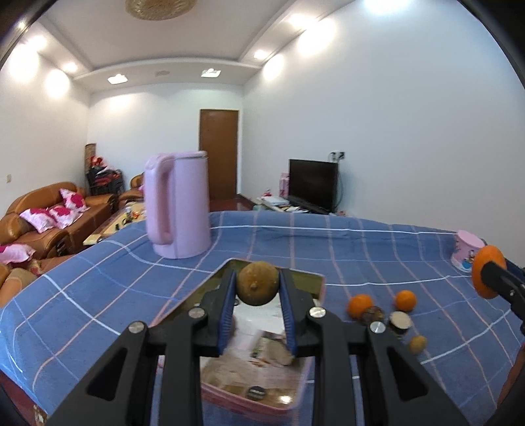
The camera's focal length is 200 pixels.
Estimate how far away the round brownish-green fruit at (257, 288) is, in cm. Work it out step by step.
Actual span ≈ 2.6 cm
Endpoints: (257, 261), (257, 306)
Span in the image = 306 - 261 = 45 px
Depth = focal length * actual span / span in the image = 200 * 2.6 / 45 = 11.6 cm
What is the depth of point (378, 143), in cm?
123.8
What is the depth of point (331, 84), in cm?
154.5
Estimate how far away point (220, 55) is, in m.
2.563
